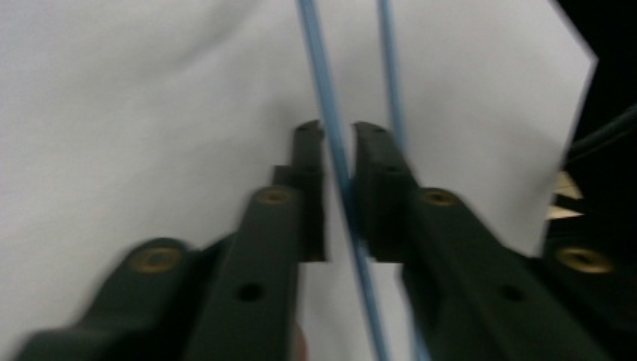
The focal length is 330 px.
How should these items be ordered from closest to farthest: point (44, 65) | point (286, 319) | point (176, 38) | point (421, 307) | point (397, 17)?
1. point (286, 319)
2. point (421, 307)
3. point (44, 65)
4. point (176, 38)
5. point (397, 17)

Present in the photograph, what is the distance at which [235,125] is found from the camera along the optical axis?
0.118 meters

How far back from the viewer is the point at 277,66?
0.133 m

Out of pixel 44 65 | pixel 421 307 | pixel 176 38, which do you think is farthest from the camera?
pixel 176 38

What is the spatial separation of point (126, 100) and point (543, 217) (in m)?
0.234

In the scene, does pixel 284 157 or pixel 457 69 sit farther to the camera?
pixel 457 69

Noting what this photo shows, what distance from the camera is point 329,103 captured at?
13.7 centimetres

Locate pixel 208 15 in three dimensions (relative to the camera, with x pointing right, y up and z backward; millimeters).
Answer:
(-42, 63, -124)

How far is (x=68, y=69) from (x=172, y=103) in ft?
0.096

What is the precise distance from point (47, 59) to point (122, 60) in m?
0.019

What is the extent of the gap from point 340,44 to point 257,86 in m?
0.052

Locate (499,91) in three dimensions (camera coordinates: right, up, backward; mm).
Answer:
(122, 59, -215)

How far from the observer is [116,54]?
10.4cm

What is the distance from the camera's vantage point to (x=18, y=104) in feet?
0.289

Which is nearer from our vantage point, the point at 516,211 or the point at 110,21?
the point at 110,21

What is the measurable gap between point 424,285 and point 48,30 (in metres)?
0.125

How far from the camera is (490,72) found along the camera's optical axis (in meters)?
0.215

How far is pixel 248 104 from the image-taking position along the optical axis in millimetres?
123

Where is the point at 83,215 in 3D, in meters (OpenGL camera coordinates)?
(-0.064, -0.010, -0.089)

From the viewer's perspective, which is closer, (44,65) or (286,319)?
(286,319)

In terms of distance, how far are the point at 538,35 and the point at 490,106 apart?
116 millimetres

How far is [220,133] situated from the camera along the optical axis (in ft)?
0.375

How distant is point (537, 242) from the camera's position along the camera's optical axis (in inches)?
7.74
